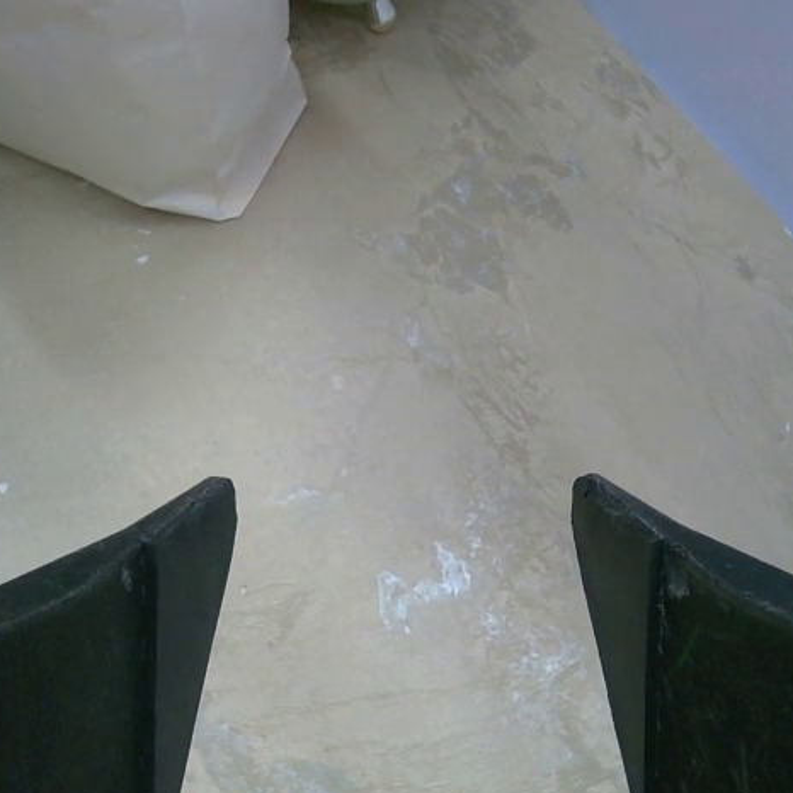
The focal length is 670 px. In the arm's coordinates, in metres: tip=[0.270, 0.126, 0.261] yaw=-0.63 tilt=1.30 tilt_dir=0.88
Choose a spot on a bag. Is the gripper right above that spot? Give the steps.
Bag: at (108, 84)
Where the gripper would land: (322, 616)
Gap right in the picture ≈ -0.128 m
Gap up in the picture ≈ 0.246 m
Picture right, in the arm's axes = (cos(yaw), sin(yaw)) = (cos(-0.63), sin(-0.63)) = (0.808, -0.589)
Picture up, in the arm's axes = (-sin(yaw), cos(yaw)) = (0.589, 0.808)
Move = gap right * picture right + gap up * picture up = -0.128 * (0.808, -0.589) + 0.246 * (0.589, 0.808) = (0.041, 0.274) m
Goal = tip + move = (0.270, 0.126) + (0.041, 0.274) = (0.311, 0.400) m
Length of the move = sqrt(0.041^2 + 0.274^2) = 0.277 m
Lined up (within 0.02 m)? 0.277 >= 0.02, so no
